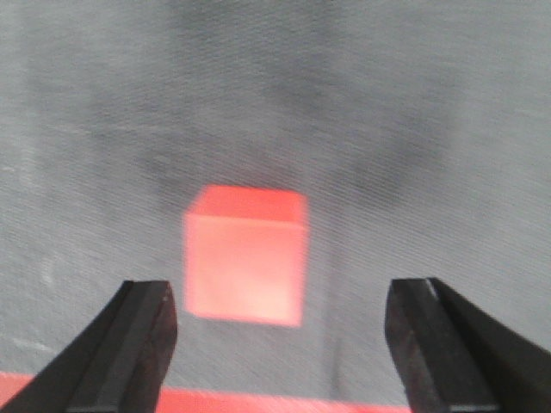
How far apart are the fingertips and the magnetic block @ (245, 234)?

2.1 cm

